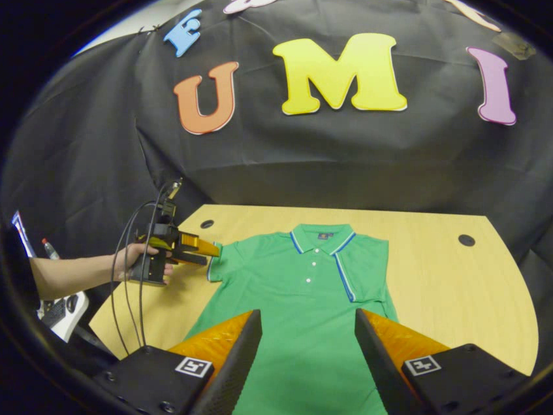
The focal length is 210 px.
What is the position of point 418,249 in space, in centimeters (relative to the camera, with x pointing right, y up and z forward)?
(35.9, -11.6, 43.1)

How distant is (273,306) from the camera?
0.376m

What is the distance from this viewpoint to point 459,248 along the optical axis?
38.3 centimetres

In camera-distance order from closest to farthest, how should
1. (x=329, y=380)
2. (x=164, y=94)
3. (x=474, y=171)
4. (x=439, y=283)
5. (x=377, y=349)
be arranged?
(x=377, y=349), (x=329, y=380), (x=439, y=283), (x=474, y=171), (x=164, y=94)

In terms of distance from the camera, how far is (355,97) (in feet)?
1.524

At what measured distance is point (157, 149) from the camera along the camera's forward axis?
80.7 cm

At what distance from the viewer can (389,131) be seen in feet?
1.561

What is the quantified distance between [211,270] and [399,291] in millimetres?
453

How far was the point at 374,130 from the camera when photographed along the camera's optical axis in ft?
1.618

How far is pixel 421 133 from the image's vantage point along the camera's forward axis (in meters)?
0.436

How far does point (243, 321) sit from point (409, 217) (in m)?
0.620

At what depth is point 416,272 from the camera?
0.370m

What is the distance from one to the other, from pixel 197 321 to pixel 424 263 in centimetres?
54.0

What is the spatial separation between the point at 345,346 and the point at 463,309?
0.859 ft

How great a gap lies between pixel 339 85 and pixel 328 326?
2.133 feet

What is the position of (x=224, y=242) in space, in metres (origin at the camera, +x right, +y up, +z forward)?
(-0.164, -0.118, 0.625)

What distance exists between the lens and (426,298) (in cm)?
30.0

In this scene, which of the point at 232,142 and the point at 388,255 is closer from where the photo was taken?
the point at 388,255

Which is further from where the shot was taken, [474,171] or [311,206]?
[311,206]

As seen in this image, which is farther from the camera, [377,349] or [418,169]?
[418,169]

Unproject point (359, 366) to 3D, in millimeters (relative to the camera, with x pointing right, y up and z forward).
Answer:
(122, -288, 220)

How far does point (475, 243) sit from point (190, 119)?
41.79 inches

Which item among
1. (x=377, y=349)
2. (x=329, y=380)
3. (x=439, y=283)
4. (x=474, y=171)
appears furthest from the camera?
(x=474, y=171)
